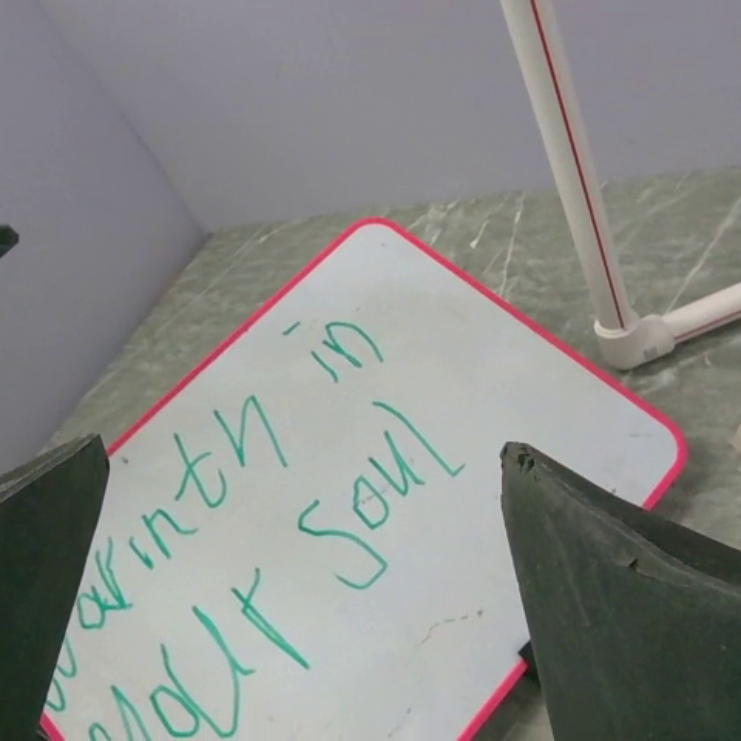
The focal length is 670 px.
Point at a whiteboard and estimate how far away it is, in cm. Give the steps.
Pixel: (297, 610)
Edges: (150, 413), (503, 691)
Size in pixels = sqrt((503 - 150)^2 + (691 - 413)^2) = 449 px
True size ≈ 29.6 cm
Depth = focal length * true size / size in pixels = 670 * 29.6 / 449 = 44.2 cm
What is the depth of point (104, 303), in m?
1.004
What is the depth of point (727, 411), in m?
0.482
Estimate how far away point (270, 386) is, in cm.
48.9
